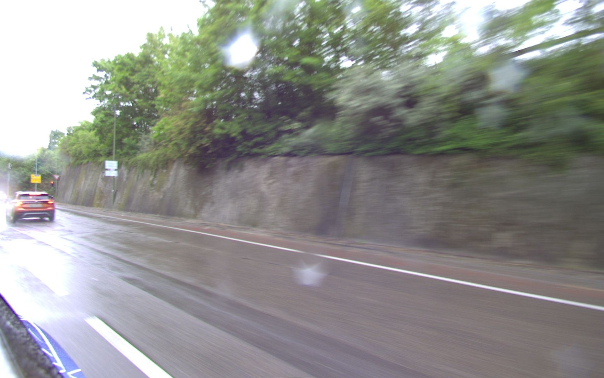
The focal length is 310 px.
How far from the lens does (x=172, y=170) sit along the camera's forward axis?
17.9 m

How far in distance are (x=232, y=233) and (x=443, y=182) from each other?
7.37 meters

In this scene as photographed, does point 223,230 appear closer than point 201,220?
Yes

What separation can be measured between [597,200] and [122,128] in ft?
111

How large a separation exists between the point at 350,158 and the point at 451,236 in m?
3.46

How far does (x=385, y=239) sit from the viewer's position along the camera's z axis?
7.57m

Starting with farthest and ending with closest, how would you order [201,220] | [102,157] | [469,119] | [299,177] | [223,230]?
1. [102,157]
2. [201,220]
3. [223,230]
4. [299,177]
5. [469,119]

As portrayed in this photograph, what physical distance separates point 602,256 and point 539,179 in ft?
4.88

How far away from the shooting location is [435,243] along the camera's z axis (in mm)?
6729

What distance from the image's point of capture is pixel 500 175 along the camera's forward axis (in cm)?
618

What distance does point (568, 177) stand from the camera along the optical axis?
5474 millimetres

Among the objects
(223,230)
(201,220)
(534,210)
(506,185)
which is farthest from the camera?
(201,220)

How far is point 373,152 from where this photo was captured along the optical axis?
848cm

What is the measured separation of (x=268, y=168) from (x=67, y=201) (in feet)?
130

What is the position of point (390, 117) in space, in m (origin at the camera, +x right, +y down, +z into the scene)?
(2.39, -1.75, 8.00)

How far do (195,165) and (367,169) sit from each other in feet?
31.4

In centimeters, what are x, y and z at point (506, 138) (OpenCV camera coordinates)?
(420, -97, 630)

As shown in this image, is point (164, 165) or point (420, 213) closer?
point (420, 213)

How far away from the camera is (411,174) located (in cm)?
755

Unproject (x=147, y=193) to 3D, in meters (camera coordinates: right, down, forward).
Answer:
(-9.57, 0.37, 20.03)

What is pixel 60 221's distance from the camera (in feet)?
57.0

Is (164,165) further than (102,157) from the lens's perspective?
No

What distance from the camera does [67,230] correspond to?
13.2 metres
